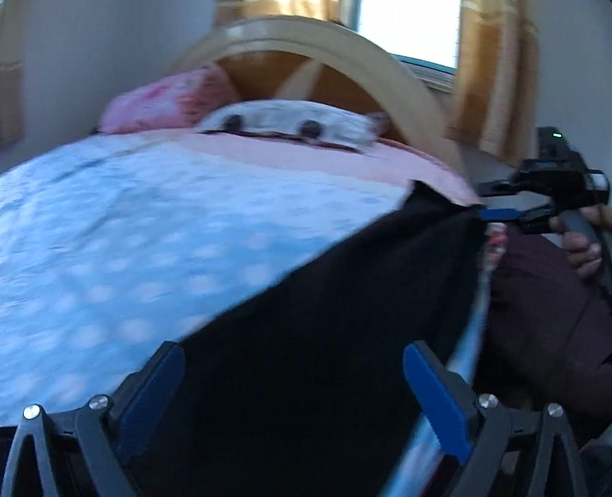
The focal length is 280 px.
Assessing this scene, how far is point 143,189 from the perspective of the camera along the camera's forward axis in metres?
0.452

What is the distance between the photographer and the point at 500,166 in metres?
0.822

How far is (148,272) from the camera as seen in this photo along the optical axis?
0.271 meters

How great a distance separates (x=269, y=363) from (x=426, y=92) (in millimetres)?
1036

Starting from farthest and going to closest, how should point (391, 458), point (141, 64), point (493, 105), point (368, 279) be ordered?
point (141, 64) > point (493, 105) > point (368, 279) > point (391, 458)

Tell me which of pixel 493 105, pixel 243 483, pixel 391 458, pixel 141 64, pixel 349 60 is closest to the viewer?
pixel 243 483

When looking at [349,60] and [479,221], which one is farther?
[349,60]

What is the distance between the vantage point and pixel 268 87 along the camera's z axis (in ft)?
3.682

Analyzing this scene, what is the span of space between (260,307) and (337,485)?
0.160 m

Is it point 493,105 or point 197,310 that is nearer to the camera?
point 197,310

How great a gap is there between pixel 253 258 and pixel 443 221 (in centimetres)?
25.0

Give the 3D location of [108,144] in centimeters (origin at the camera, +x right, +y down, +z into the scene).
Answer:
(-70.6, -39.5, 76.0)

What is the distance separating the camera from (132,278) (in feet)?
0.849

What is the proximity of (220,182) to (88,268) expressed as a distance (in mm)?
306

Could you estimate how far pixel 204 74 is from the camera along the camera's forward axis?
3.312ft

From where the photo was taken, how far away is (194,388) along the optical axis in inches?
6.40

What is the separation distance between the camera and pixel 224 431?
0.465 ft

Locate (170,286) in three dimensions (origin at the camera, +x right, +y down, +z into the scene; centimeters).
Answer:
(-14.0, 3.8, 25.8)

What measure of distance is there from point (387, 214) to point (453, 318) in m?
0.161

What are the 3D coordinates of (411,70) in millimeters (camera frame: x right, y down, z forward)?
(396, -663, 814)

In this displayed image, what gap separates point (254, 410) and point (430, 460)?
0.140 metres

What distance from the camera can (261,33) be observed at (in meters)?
0.987

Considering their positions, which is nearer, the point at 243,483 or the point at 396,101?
the point at 243,483
